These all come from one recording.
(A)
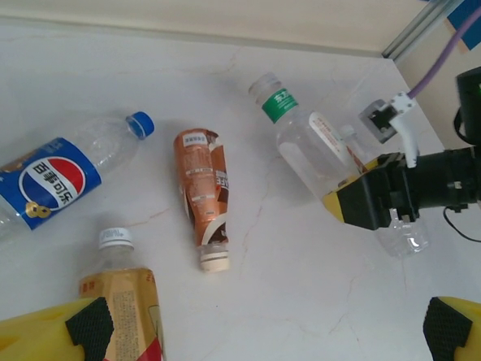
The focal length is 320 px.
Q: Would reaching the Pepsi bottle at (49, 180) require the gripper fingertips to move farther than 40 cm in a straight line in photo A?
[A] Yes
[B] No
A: [B]
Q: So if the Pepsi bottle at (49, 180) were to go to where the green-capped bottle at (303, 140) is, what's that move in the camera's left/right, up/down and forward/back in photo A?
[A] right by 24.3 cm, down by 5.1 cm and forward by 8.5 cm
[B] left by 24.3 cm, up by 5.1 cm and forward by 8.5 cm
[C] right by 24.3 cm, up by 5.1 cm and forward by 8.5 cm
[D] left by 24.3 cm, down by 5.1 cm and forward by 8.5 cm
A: [C]
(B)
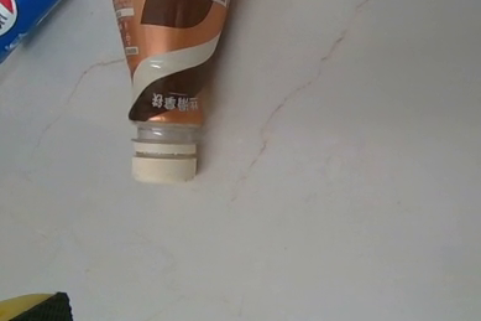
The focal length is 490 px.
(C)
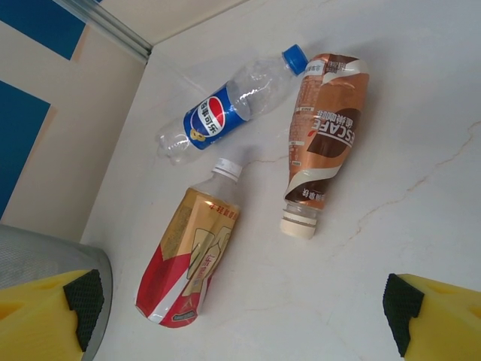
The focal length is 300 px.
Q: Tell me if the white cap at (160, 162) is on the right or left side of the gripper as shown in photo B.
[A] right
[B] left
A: [B]
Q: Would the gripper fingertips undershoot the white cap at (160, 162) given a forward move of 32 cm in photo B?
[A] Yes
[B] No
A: [B]
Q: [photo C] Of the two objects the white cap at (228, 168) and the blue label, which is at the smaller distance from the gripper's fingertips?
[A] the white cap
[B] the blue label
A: [A]
